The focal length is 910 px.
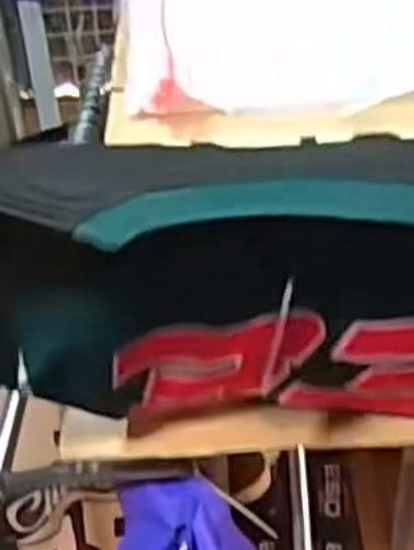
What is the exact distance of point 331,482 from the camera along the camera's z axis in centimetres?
181.8

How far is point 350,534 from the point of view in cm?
173.3

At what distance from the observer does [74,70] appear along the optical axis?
184.5cm

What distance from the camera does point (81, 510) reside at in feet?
4.427

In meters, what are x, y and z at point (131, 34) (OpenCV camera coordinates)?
(-0.092, -0.291, 1.162)

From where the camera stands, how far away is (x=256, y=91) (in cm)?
104.0

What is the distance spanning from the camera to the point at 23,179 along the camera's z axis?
1.249 ft

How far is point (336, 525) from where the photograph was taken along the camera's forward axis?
5.701 feet

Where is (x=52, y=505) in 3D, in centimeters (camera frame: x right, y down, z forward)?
(-22.4, 33.5, 128.6)

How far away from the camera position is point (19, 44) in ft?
5.964

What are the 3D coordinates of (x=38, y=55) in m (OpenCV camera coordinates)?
(-0.328, -0.420, 1.836)

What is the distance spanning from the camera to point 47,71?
1.861 metres
